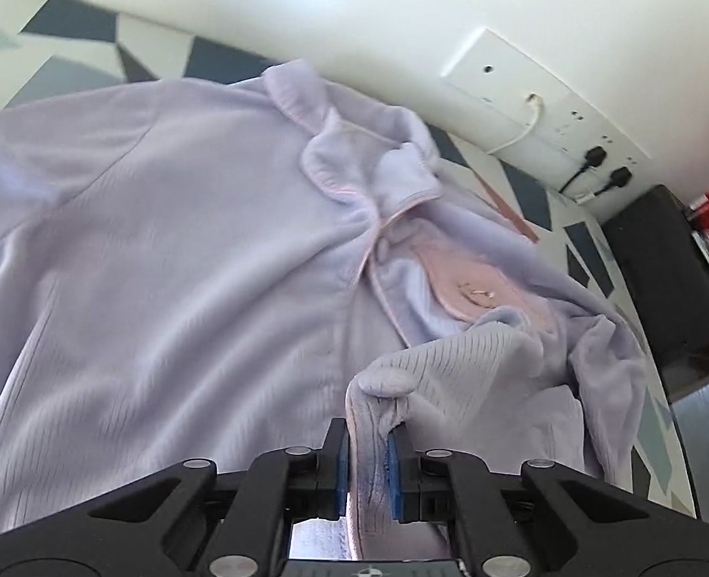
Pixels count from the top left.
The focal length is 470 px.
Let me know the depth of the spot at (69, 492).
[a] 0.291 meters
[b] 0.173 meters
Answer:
b
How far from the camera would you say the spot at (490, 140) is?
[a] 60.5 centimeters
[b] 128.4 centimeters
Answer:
a
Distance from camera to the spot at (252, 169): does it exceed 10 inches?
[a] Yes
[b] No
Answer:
a
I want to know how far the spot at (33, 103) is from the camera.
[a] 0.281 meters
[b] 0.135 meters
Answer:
a
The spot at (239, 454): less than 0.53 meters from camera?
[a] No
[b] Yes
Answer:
b
